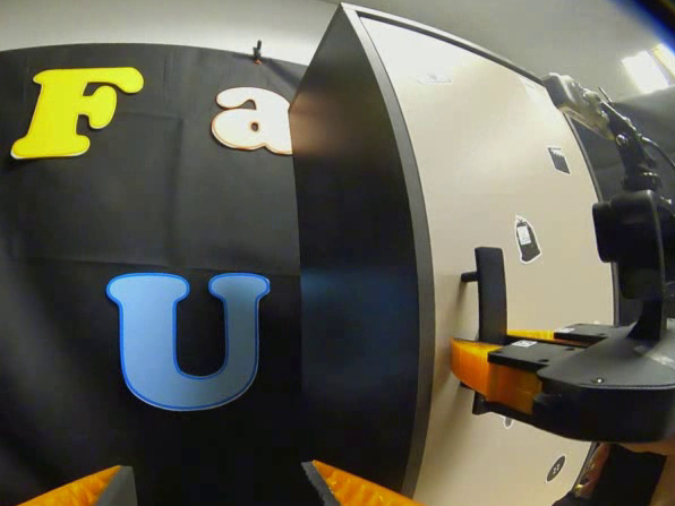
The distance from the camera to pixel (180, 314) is 0.610 m.
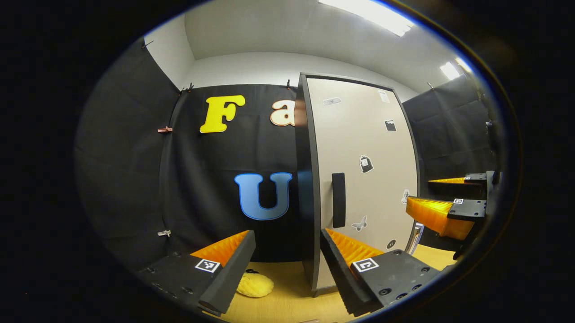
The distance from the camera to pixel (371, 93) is 0.368 m.
